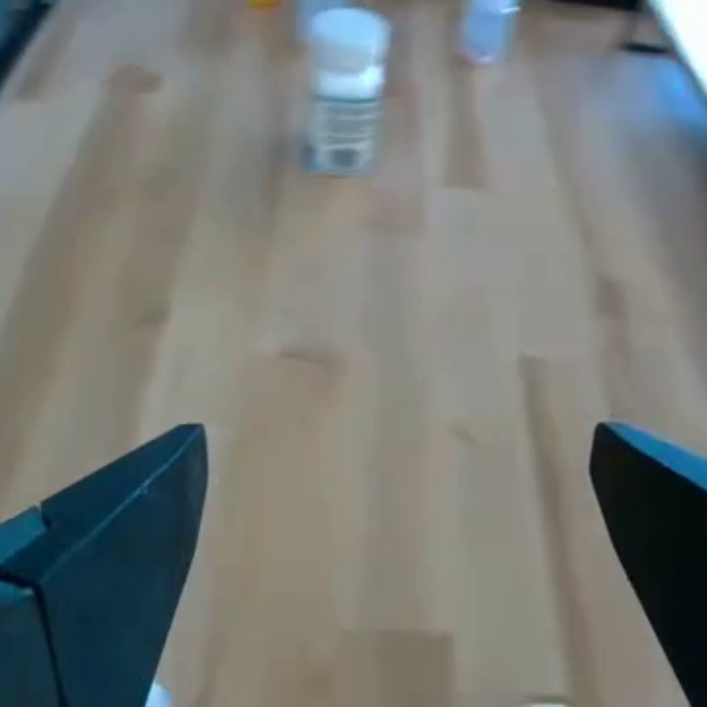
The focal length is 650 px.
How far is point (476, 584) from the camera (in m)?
0.24
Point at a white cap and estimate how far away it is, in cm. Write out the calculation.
Position in the image: (348, 42)
Opposite edges: (311, 40), (387, 40)
Span in pixels = 387 - 311 = 76 px
Physical span ≈ 4.1 cm
Distance = focal length · physical span / span in pixels = 650 · 4.1 / 76 = 35.1 cm
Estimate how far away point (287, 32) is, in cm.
49.0
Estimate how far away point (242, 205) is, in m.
0.37
